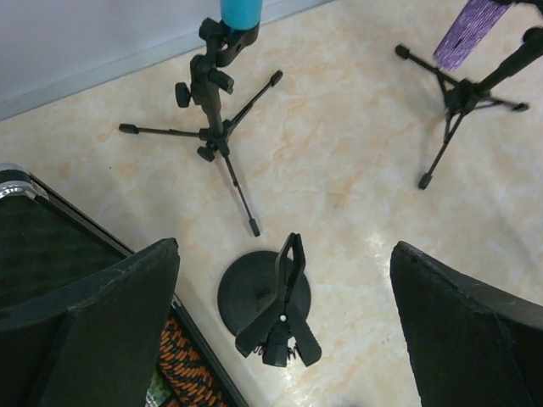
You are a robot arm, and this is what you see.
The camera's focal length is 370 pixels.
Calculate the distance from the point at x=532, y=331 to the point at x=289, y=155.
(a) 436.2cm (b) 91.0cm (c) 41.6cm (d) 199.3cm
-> c
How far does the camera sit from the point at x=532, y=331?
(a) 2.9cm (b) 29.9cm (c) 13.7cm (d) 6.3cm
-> d
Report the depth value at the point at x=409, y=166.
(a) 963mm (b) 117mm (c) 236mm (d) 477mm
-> d
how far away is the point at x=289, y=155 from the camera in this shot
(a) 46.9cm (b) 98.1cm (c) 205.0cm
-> a
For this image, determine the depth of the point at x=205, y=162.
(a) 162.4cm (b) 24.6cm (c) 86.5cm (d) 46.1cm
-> d
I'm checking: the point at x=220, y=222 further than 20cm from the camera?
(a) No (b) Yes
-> b
